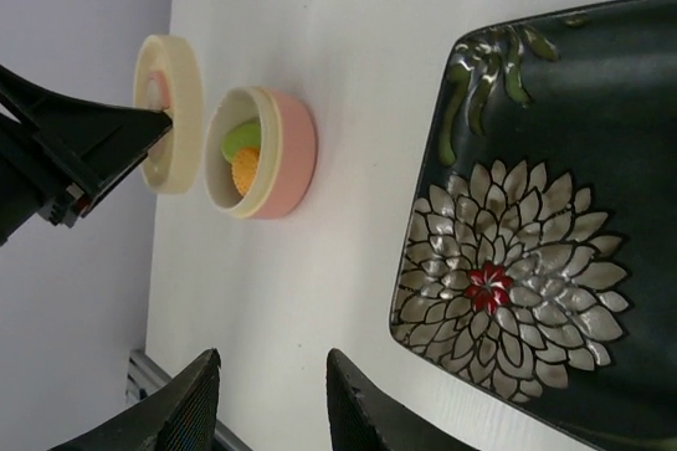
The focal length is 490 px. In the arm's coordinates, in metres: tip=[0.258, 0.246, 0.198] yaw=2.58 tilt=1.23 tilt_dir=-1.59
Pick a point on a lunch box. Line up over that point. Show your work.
Lunch box: pixel (288, 155)
Going straight down, the gripper lands at: (550, 343)
Error right in the image ≈ -0.191 m
Error up in the image ≈ 0.146 m
Image right, in the arm's axes = (cos(yaw), sin(yaw)) = (cos(2.58), sin(2.58)) = (-0.846, 0.533)
Image up, in the arm's axes = (-sin(yaw), cos(yaw)) = (-0.533, -0.846)
Move = error right · image right + error up · image up = -0.191 · (-0.846, 0.533) + 0.146 · (-0.533, -0.846) = (0.084, -0.225) m
Target = tip + move = (0.258, 0.246) + (0.084, -0.225) = (0.342, 0.021) m
Length of the move = √(0.084² + (-0.225)²) = 0.240 m
Lined up to begin with (within 0.02 m)? 0.240 ≥ 0.02, so no
